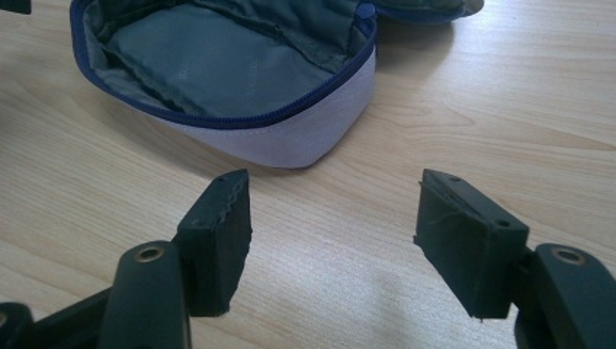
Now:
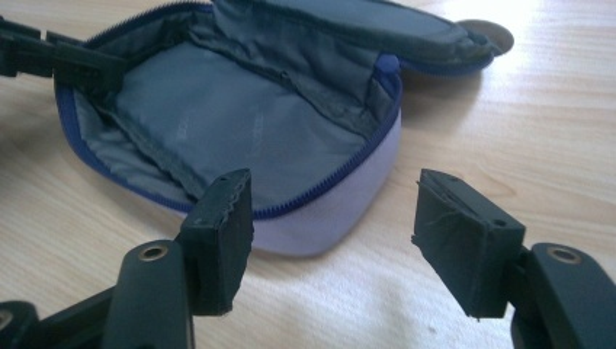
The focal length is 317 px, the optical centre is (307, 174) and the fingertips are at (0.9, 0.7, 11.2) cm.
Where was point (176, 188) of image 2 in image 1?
[178, 111]
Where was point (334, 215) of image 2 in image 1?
[318, 130]
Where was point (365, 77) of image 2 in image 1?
[347, 26]
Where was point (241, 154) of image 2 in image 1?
[237, 93]
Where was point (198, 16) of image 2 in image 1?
out of view
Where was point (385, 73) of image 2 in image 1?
[363, 19]
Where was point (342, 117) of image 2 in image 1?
[327, 62]
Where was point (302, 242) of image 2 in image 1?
[289, 154]
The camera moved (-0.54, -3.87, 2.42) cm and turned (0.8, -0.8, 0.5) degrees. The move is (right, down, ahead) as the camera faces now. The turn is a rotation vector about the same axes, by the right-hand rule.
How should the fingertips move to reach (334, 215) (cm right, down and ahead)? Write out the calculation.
In image 1: (318, 130)
Lens distortion: small
Without the rotation = (318, 130) rotated by (-0.8, 0.8, -0.5) degrees = (322, 134)
Parallax in y = 134 - 215 = -81 px
Pixels from centre = 134 - 174 = -40 px
Depth = (focal length × move down - pixels from centre × move ahead) / parallax = (317 × (-3.87) - (-40) × 2.42) / (-81) = (-1226.79 - (-96.8)) / (-81) = -1129.99 / (-81) = 14.0 cm
Right of the camera = (x - centre x) × depth / focal length = (334 - 307) × 14.0 / 317 = 1.2 cm
Down from the camera = (y - centre y) × depth / focal length = (215 - 174) × 14.0 / 317 = 1.8 cm
Offset = (right, down, depth) - fingertips = (1.2, 1.8, 14.0) - (0.9, 0.7, 11.2) = (0.3, 1.1, 2.8) cm
Between the fingers? no
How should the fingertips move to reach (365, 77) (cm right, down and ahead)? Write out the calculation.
In image 1: (347, 26)
Lens distortion: small
Without the rotation = (347, 26) rotated by (-0.8, 0.8, -0.5) degrees = (350, 31)
Parallax in y = 31 - 77 = -46 px
Pixels from centre = 31 - 174 = -143 px
Depth = (focal length × move down - pixels from centre × move ahead) / parallax = (317 × (-3.87) - (-143) × 2.42) / (-46) = (-1226.79 - (-346.06)) / (-46) = -880.73 / (-46) = 19.1 cm
Right of the camera = (x - centre x) × depth / focal length = (365 - 307) × 19.1 / 317 = 3.5 cm
Down from the camera = (y - centre y) × depth / focal length = (77 - 174) × 19.1 / 317 = -5.8 cm
Offset = (right, down, depth) - fingertips = (3.5, -5.8, 19.1) - (0.9, 0.7, 11.2) = (2.6, -6.5, 7.9) cm
Between the fingers? no
